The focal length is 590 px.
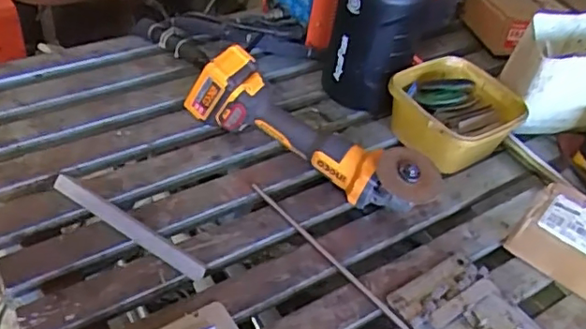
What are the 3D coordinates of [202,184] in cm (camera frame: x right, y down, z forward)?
(-12.3, 2.7, 80.0)

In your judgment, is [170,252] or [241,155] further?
[241,155]

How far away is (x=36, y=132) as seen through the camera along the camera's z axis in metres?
0.831

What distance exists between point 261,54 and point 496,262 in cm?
50.0

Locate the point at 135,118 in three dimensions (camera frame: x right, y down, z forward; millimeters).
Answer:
(-234, -68, 869)

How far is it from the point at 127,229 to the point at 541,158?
2.105 ft

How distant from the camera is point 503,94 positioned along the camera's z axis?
0.894 metres

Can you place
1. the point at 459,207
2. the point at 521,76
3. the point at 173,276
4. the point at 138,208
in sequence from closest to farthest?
the point at 173,276, the point at 138,208, the point at 459,207, the point at 521,76

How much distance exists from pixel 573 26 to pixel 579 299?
0.393m

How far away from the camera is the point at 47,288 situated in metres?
0.675

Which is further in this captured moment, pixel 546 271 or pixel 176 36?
pixel 176 36

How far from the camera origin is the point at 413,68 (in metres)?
0.881

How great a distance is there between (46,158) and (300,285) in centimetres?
38.3

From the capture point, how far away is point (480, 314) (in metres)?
0.695

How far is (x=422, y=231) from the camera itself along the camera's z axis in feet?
2.648

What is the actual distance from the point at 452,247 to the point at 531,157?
0.838ft

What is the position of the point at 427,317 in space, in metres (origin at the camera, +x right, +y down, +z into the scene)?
(0.153, 0.174, 0.681)

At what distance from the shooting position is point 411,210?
2.582ft

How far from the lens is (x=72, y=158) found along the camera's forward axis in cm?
79.7

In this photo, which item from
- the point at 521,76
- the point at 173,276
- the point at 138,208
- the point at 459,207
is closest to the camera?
the point at 173,276

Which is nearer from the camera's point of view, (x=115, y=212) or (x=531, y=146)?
(x=115, y=212)

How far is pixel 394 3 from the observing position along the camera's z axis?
0.807m

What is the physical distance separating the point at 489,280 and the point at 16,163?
0.630 meters
